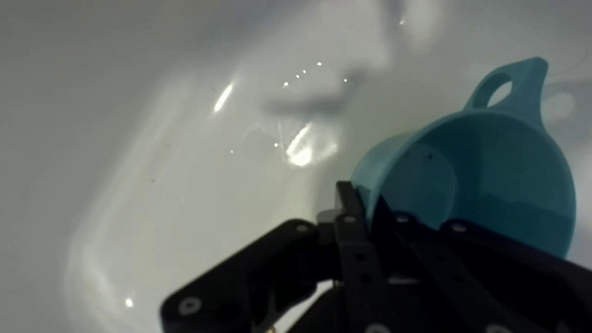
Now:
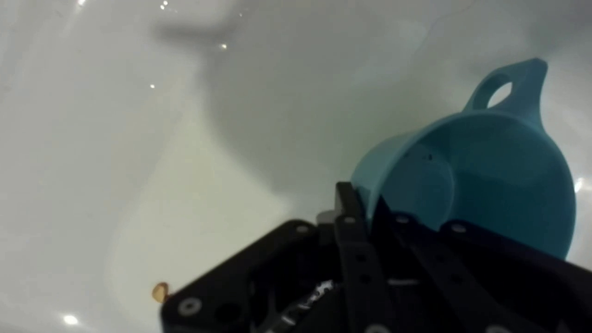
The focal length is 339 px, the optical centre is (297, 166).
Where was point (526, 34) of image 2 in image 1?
out of view
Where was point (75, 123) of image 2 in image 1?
[216, 176]
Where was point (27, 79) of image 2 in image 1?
[186, 141]
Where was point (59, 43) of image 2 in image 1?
[213, 113]
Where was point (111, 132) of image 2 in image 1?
[243, 183]
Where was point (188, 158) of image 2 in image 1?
[304, 207]
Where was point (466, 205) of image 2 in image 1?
moved
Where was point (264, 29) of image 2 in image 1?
[378, 95]
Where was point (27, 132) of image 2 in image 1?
[179, 183]
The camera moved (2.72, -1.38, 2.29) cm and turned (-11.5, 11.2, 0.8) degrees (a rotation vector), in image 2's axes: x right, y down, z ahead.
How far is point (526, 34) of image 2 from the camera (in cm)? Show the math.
In image 1: out of view, so can't triangulate
Depth: about 19.5 cm
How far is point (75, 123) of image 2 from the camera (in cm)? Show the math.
In image 1: (216, 176)
Lens distortion: small
With the camera's turn undone = (216, 176) rotated by (11.5, -11.2, -0.8) degrees = (139, 107)
Disparity in x = 139 - 75 = 64 px
Pixels from centre = 139 - 297 = -158 px
Depth = (focal length * move right - pixels from centre * move ahead) / disparity = (339 * 2.72 - (-158) * 2.29) / 64 = (922.08 - (-361.82)) / 64 = 1283.9 / 64 = 20.1 cm
